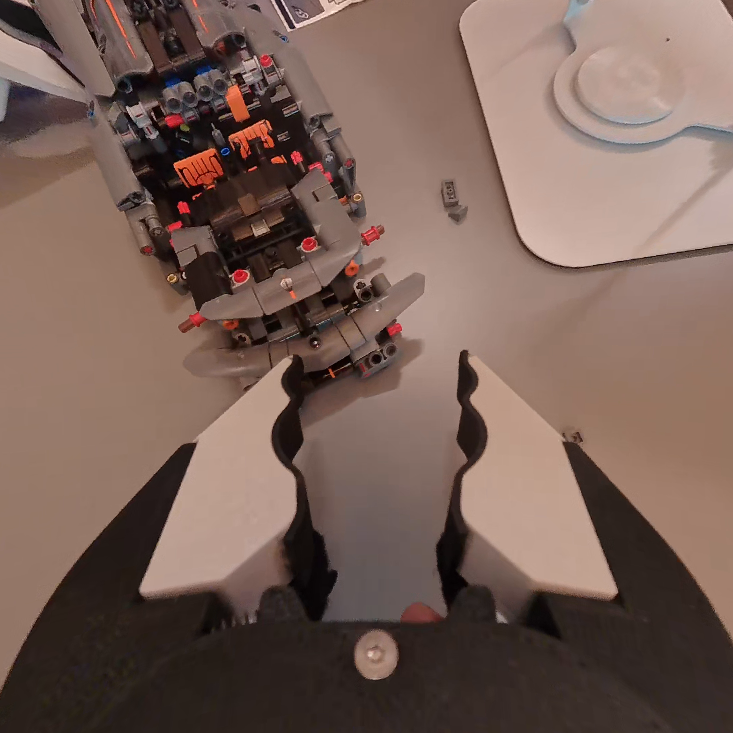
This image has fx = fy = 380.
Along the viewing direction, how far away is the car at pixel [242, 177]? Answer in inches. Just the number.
7.3
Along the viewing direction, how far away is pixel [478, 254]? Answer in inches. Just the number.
8.5
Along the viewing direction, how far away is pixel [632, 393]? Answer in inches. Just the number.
7.0
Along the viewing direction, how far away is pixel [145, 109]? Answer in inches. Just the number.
7.2
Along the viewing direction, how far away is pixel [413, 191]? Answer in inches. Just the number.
9.3
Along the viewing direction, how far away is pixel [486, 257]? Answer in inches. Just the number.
8.4
